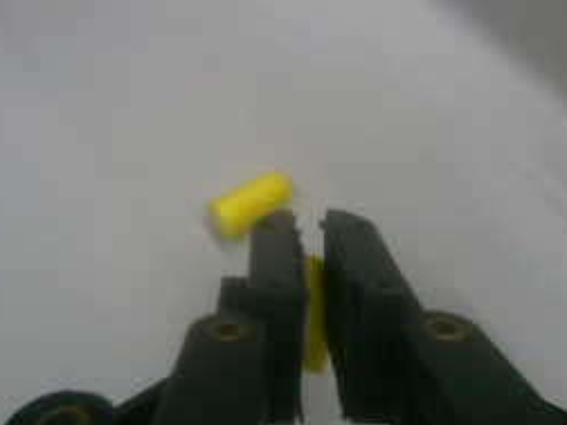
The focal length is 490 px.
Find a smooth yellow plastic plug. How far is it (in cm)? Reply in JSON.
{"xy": [259, 196], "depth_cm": 13.9}
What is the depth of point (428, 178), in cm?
15.3
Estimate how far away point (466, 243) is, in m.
0.144
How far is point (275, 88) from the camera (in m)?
0.168
